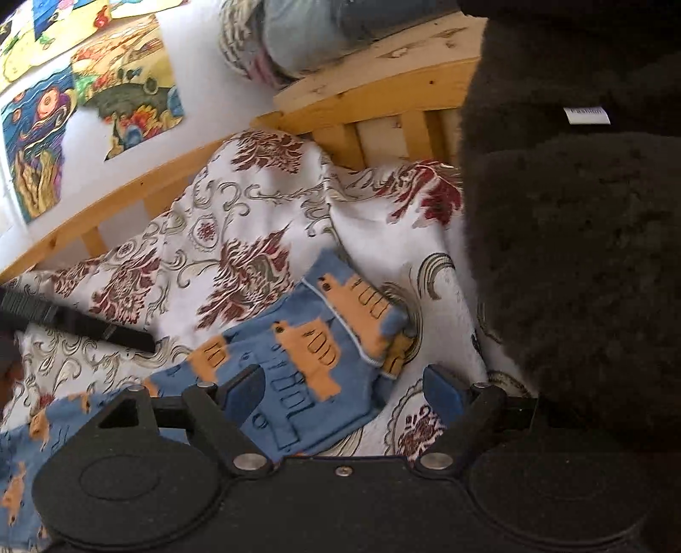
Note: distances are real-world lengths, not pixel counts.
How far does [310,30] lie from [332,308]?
0.423m

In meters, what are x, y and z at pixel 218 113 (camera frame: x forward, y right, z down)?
(0.692, -0.333, -0.472)

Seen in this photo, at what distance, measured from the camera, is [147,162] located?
2.120ft

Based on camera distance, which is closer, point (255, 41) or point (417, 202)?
point (417, 202)

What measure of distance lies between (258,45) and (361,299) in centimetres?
57.9

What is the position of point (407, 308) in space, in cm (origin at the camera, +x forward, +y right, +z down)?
(17.9, 3.5, 0.9)

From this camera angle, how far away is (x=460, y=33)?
0.252 metres

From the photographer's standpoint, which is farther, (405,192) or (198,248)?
(198,248)

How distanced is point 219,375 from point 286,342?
6.2 cm

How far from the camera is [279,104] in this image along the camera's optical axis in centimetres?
69.6

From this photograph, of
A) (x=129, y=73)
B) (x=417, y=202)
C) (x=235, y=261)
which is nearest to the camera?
(x=417, y=202)

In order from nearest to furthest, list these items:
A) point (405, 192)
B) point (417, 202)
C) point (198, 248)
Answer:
point (417, 202) < point (405, 192) < point (198, 248)

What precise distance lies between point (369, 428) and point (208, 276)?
33.5cm

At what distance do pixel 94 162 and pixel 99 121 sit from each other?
0.112 metres

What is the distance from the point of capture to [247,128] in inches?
29.02

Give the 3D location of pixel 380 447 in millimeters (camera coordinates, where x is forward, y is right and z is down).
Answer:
(158, 19, 84)

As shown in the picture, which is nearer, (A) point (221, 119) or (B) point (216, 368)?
(B) point (216, 368)

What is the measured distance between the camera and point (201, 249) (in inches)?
18.02

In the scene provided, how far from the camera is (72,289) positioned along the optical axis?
489 millimetres

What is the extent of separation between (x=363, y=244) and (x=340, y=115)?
0.365 m

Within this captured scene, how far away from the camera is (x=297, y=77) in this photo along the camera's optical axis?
0.547 metres

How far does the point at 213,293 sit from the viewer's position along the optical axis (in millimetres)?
377

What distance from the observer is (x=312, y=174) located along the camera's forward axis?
0.486m
